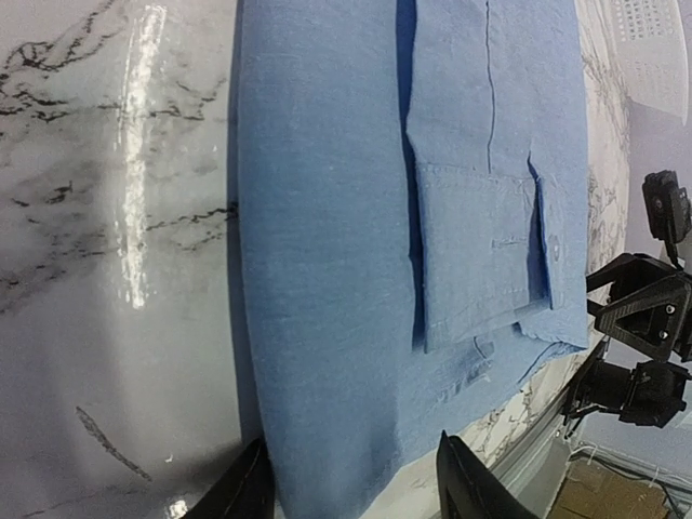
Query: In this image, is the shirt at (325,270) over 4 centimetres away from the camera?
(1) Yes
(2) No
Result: (1) Yes
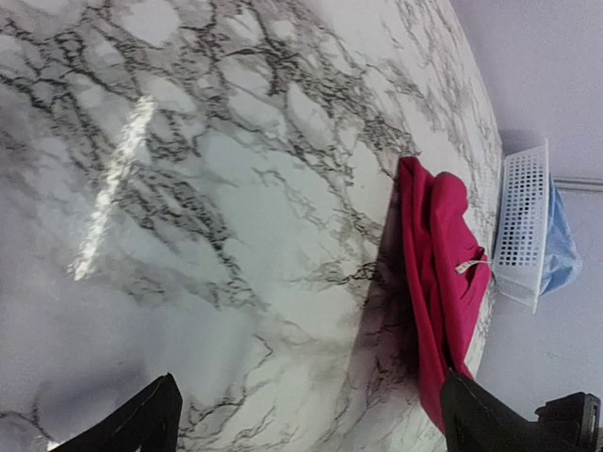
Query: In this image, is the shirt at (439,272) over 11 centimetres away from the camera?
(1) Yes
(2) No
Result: (1) Yes
